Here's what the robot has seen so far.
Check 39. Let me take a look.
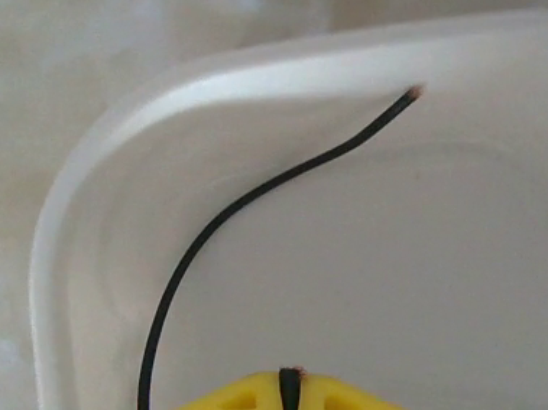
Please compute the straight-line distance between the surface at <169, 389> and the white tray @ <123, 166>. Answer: 7.9 centimetres
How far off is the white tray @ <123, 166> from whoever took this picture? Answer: 13.0 centimetres
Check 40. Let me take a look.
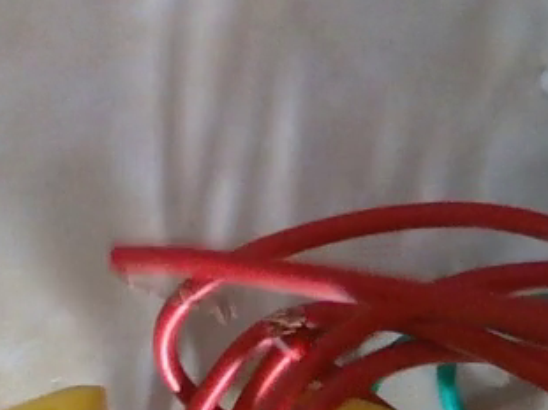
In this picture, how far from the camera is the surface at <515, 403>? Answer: 11.2 centimetres
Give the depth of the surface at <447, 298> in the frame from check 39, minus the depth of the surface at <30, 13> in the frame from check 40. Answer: 8.3 centimetres
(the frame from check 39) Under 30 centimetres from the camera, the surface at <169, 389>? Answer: Yes
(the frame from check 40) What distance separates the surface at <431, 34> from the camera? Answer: 11.0 centimetres
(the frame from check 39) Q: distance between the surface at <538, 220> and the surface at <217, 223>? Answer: 10.3 centimetres
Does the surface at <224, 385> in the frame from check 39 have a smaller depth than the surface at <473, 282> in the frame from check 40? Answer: No
